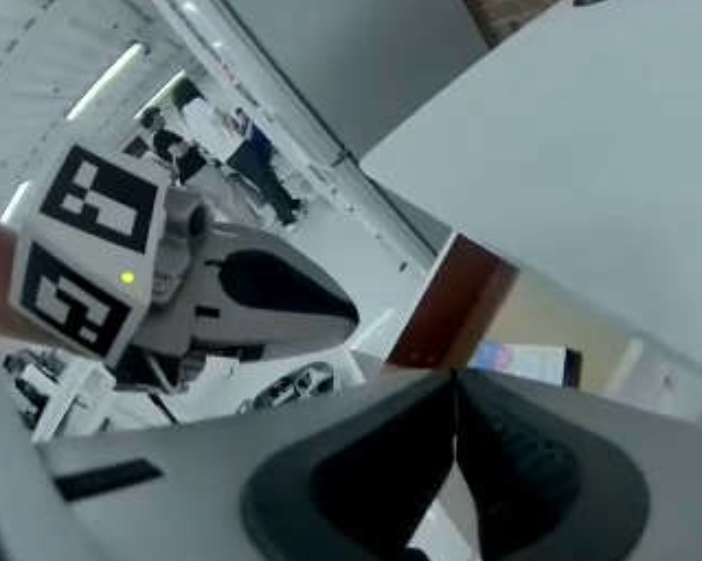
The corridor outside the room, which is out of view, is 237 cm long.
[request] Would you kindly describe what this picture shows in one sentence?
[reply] A tilted wrist-camera view shows a gripper's closed dark-tipped fingers beside another gripper with black-and-white markers, in a bright room with people standing in the background.
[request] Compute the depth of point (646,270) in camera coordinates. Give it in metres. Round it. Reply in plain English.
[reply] Point (646,270) sits about 0.10 m away.
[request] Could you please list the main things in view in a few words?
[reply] Grippers, square markers, people, ceiling lights, white panel, brown-edged box
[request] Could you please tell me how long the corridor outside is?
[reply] The corridor outside is 237 cm long.
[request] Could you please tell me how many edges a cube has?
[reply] Twelve edges
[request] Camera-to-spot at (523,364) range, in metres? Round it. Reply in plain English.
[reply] Roughly 0.37 m from the viewpoint.
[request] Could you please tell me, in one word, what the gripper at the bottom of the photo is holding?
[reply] Nothing
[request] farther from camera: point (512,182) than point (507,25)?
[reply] No.
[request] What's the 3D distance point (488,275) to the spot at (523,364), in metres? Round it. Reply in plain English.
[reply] Around 0.17 m, point to point.
